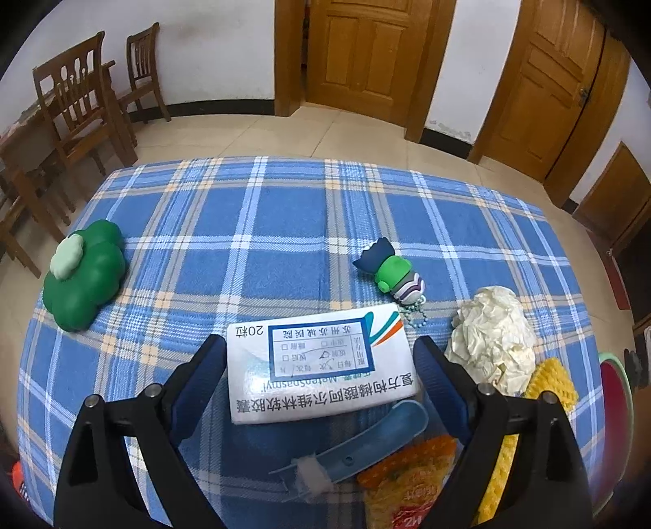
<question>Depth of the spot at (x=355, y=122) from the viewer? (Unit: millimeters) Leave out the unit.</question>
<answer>1458</answer>
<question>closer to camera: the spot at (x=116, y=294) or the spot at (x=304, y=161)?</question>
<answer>spot at (x=116, y=294)</answer>
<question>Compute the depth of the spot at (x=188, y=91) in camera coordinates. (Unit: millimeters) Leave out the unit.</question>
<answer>1329</answer>
